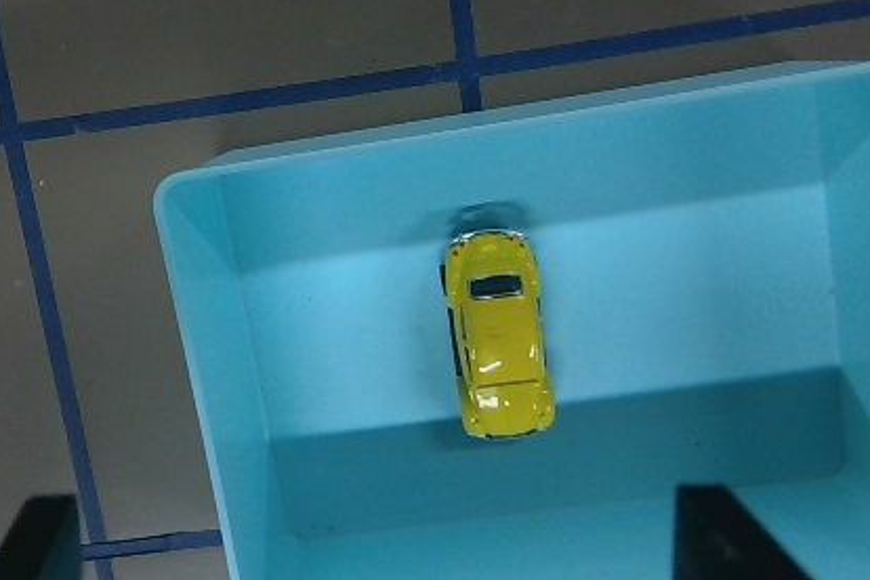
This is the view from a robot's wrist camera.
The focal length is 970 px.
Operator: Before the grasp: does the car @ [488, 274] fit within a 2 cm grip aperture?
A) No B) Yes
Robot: A) No
